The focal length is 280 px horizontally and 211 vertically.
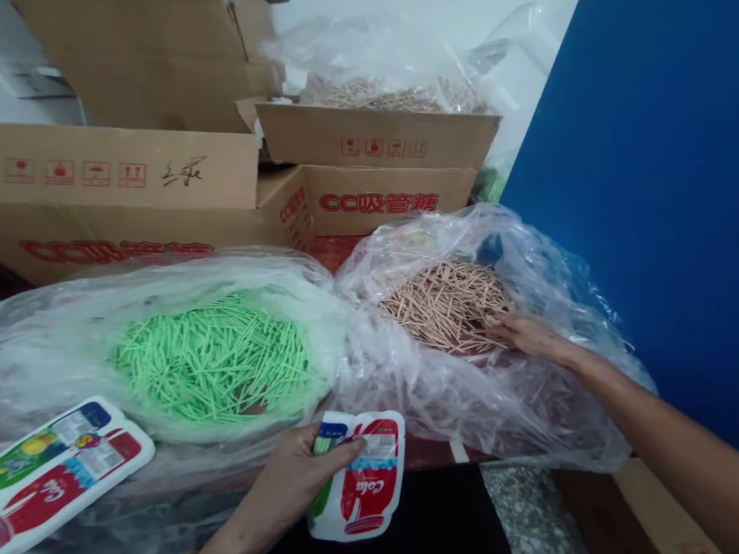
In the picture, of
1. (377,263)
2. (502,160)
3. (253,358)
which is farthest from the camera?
(502,160)

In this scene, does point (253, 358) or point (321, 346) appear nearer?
point (321, 346)

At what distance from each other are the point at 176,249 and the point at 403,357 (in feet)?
1.410

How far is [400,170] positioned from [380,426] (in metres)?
0.628

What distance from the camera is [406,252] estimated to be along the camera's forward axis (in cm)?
55.0

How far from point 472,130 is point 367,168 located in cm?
24.3

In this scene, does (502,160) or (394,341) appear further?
(502,160)

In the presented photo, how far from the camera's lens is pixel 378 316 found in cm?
44.2

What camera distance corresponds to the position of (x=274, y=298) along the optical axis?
1.302 ft

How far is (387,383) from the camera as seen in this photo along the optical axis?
15.91 inches

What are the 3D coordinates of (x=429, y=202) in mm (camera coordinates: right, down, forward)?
(159, -260, 703)

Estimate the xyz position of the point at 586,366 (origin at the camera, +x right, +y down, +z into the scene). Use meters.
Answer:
(0.260, 0.142, 0.320)

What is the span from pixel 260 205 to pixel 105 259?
31.6 cm

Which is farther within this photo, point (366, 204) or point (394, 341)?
point (366, 204)

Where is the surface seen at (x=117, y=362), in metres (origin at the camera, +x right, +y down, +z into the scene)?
(-0.361, 0.161, 0.436)

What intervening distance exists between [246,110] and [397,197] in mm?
378

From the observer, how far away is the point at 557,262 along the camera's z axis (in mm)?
455

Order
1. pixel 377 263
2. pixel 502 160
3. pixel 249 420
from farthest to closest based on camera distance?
pixel 502 160
pixel 377 263
pixel 249 420

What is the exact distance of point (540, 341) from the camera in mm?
370

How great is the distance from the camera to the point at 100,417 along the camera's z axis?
0.389m

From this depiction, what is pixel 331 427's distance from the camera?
11.01 inches

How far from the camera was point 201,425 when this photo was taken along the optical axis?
372mm

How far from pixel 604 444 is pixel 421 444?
8.83 inches
